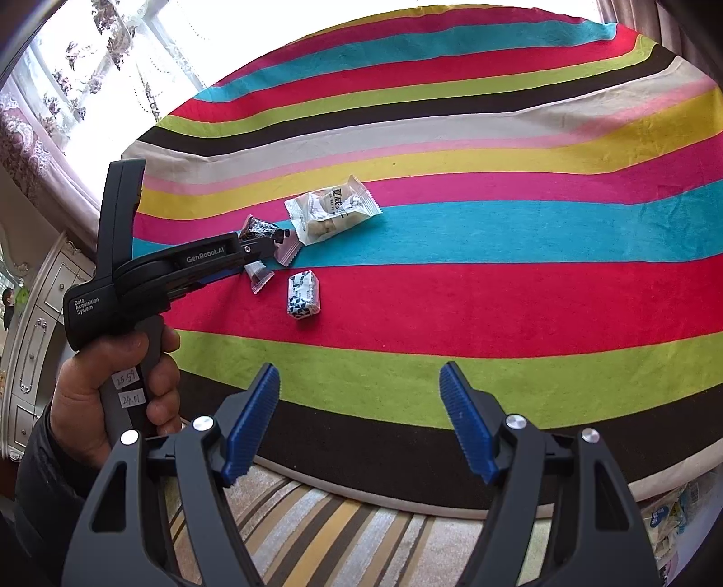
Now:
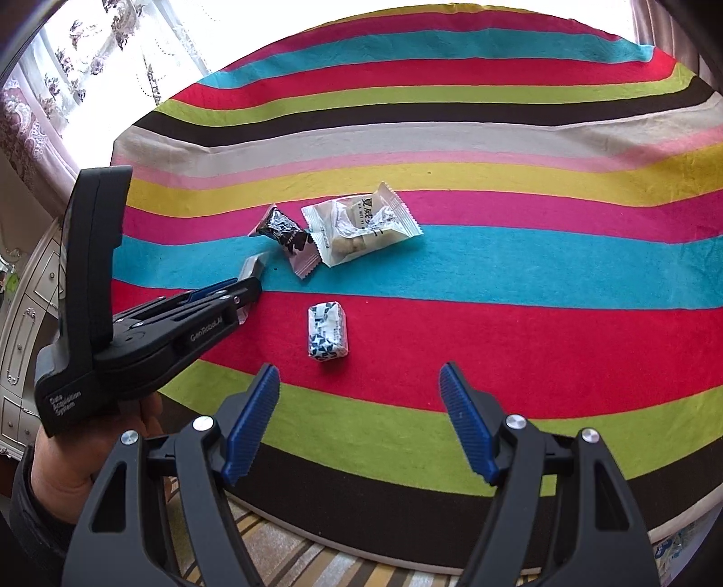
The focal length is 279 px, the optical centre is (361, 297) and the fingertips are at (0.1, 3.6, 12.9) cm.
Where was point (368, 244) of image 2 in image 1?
[337, 225]
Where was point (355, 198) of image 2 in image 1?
[327, 189]
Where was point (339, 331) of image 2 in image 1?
[311, 292]
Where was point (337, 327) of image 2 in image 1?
[310, 289]
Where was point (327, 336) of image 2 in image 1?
[302, 297]
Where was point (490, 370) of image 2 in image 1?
[435, 316]
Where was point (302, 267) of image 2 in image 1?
[285, 255]
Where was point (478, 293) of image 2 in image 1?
[428, 256]
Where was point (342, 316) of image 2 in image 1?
[315, 282]
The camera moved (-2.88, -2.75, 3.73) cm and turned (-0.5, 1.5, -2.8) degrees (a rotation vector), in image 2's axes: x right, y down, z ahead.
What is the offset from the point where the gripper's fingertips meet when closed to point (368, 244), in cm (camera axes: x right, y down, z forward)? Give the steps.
Same point in image 1: (337, 225)
Lens distortion: small
Without the rotation = (337, 225) rotated by (0.5, -1.5, 2.8) degrees = (333, 221)
Disparity in x = 333 - 368 = -35 px
Pixels from centre = 333 - 361 = -28 px
Depth = (focal length · move right - pixels from centre · move ahead) / disparity = (279 · (-2.88) - (-28) · 3.73) / (-35) = (-803.52 - (-104.44)) / (-35) = -699.08 / (-35) = 20.0 cm
Right of the camera = (x - centre x) · depth / focal length = (368 - 361) · 20.0 / 279 = 0.5 cm
Down from the camera = (y - centre y) · depth / focal length = (244 - 297) · 20.0 / 279 = -3.8 cm
Offset = (right, down, depth) - fingertips = (0.5, -3.8, 20.0) - (0.1, 3.6, 12.9) = (0.4, -7.4, 7.1) cm
Between the fingers? no
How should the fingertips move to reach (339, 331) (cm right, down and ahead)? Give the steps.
Same point in image 1: (311, 292)
Lens distortion: small
Without the rotation = (311, 292) rotated by (0.5, -1.5, 2.8) degrees = (304, 287)
Disparity in y = 287 - 331 = -44 px
Pixels from centre = 287 - 297 = -10 px
Depth = (focal length · move down - pixels from centre · move ahead) / disparity = (279 · (-2.75) - (-10) · 3.73) / (-44) = (-767.25 - (-37.3)) / (-44) = -729.95 / (-44) = 16.6 cm
Right of the camera = (x - centre x) · depth / focal length = (339 - 361) · 16.6 / 279 = -1.3 cm
Down from the camera = (y - centre y) · depth / focal length = (331 - 297) · 16.6 / 279 = 2.0 cm
Offset = (right, down, depth) - fingertips = (-1.3, 2.0, 16.6) - (0.1, 3.6, 12.9) = (-1.4, -1.6, 3.7) cm
Between the fingers? no
